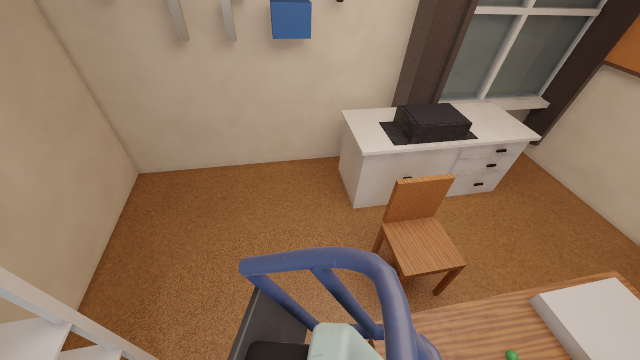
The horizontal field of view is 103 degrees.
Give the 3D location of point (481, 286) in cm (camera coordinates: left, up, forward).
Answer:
(-131.1, -86.4, 206.2)

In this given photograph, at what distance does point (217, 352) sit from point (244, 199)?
132.5 centimetres

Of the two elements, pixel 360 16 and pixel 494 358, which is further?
pixel 360 16

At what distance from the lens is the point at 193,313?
1.809 metres

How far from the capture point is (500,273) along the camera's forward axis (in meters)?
2.153

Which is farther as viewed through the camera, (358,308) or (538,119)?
(538,119)

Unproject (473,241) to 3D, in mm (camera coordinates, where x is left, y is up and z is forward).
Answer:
(-1433, -574, 2372)

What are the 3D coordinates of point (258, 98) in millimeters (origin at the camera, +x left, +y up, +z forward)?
(597, 791, 2467)

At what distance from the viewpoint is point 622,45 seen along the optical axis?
2.335 metres

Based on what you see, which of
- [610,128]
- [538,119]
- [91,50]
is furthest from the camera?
[538,119]

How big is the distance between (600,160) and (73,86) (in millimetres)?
4909

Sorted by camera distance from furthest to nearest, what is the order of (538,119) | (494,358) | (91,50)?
(538,119), (91,50), (494,358)

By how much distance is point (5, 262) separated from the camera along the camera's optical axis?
4.444ft

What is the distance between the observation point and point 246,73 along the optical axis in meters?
2.285

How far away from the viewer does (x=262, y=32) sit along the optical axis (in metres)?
2.088

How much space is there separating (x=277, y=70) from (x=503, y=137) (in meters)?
2.134

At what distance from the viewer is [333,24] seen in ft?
7.056

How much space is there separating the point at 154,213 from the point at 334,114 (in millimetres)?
2042

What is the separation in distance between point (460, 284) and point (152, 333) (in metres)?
2.303

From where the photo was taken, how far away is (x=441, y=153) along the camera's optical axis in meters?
2.272

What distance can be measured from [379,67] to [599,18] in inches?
85.56

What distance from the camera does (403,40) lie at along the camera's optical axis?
2359 millimetres

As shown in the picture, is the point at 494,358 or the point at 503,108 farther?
the point at 503,108
